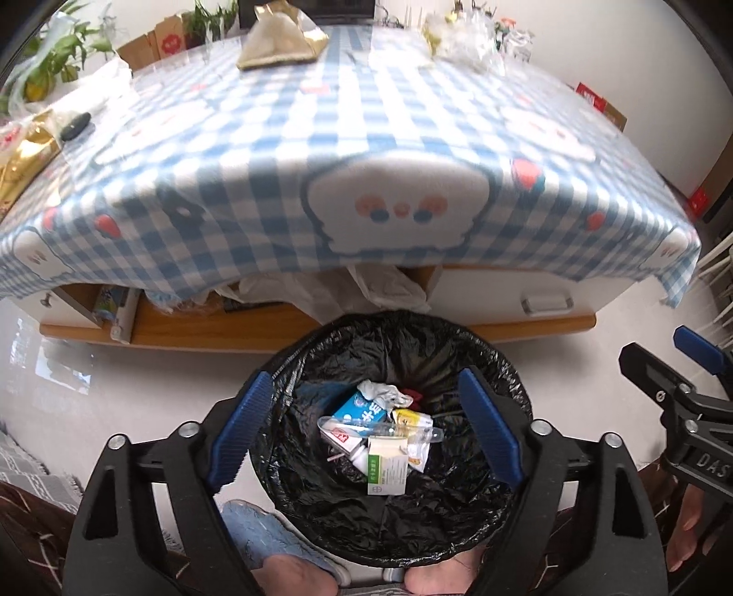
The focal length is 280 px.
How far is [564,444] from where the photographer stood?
0.194ft

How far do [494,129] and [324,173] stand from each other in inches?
4.97

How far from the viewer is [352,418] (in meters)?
0.436

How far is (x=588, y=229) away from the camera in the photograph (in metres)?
0.159

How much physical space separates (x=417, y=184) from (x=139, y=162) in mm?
174

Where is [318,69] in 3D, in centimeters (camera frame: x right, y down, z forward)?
(-4.2, -21.3, 19.3)

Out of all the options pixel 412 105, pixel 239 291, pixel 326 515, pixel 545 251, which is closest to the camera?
pixel 412 105

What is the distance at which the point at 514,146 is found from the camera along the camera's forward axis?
0.144m

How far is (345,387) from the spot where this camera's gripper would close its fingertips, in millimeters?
332

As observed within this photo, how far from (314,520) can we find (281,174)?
28.6 centimetres

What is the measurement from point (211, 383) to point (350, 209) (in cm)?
49.9

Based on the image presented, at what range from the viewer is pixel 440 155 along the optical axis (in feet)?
0.416

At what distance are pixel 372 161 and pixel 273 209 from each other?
0.193 feet

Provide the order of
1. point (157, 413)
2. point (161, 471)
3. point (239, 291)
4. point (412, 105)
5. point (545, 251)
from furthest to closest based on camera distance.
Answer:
point (157, 413)
point (239, 291)
point (545, 251)
point (412, 105)
point (161, 471)

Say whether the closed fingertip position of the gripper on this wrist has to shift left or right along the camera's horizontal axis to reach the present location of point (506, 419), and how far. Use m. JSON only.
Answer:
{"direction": "right", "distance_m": 0.045}

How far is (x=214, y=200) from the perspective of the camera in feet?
0.425

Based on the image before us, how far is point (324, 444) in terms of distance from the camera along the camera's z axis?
0.405 meters

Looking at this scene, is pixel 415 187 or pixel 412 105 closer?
pixel 415 187

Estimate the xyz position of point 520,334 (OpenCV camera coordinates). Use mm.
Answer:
(258, 55, 413)

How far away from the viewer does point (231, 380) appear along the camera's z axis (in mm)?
496

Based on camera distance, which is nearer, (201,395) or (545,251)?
(545,251)

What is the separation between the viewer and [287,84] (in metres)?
0.170

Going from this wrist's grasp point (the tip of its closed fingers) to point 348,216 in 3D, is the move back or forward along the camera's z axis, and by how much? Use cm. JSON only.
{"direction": "forward", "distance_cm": 2.3}

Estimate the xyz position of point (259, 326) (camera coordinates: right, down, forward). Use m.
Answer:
(-0.152, 0.037, 0.392)

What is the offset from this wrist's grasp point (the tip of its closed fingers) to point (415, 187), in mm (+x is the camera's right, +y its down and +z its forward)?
(27, -93, 5)

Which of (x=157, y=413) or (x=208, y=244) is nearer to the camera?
(x=208, y=244)

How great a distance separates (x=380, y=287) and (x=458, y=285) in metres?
0.089
